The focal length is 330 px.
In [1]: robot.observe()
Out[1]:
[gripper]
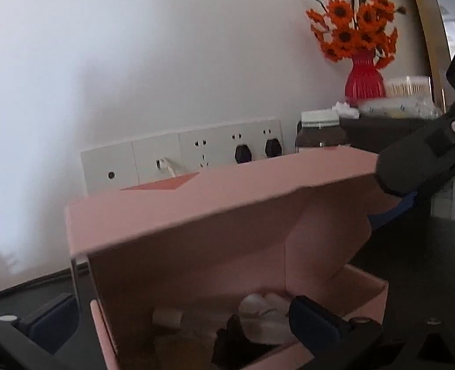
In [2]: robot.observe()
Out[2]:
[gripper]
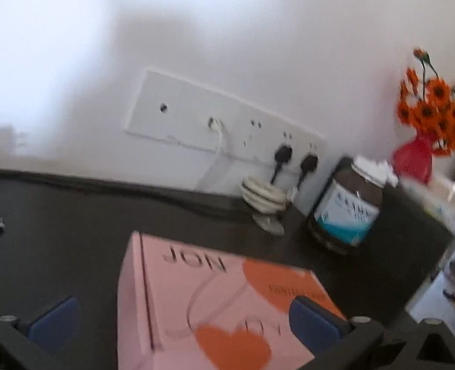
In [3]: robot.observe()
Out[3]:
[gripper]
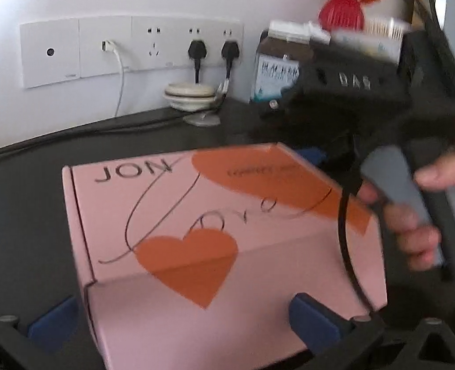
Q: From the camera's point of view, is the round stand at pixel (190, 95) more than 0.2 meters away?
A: Yes.
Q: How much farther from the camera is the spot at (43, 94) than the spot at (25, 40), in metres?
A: 0.052
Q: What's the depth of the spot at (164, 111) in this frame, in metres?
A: 0.523
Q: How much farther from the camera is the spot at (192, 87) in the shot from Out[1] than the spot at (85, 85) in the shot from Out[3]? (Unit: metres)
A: 0.135
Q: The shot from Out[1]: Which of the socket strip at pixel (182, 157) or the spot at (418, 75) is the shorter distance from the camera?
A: socket strip at pixel (182, 157)
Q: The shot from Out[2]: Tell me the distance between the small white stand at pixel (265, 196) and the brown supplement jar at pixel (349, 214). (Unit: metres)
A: 0.146
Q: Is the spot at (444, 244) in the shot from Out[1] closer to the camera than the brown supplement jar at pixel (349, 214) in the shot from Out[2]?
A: Yes.
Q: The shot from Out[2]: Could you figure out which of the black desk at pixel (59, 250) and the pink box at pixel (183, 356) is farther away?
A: black desk
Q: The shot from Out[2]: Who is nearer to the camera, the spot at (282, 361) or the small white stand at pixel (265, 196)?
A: spot at (282, 361)
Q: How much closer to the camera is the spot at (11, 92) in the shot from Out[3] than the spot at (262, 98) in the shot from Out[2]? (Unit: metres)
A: 0.186
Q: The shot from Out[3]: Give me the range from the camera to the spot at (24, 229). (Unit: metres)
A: 0.230
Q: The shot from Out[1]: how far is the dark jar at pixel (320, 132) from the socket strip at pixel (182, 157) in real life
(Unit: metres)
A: 0.235
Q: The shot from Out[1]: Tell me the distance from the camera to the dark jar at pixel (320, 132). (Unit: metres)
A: 0.531
